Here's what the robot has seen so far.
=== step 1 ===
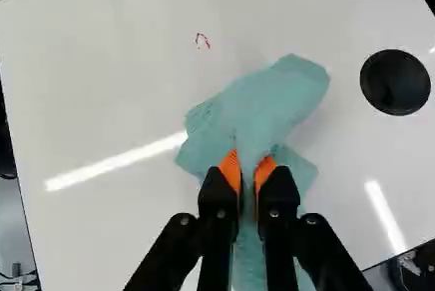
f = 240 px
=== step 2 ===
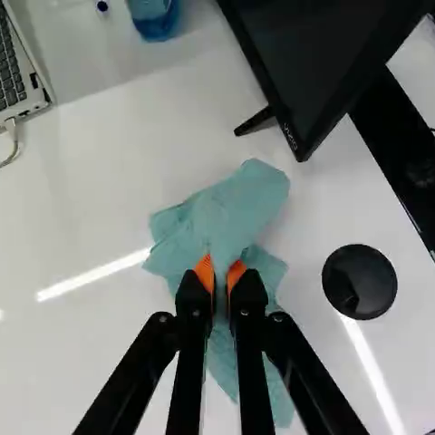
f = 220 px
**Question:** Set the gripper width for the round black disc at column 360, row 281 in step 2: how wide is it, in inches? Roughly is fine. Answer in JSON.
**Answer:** {"answer_in": 4}

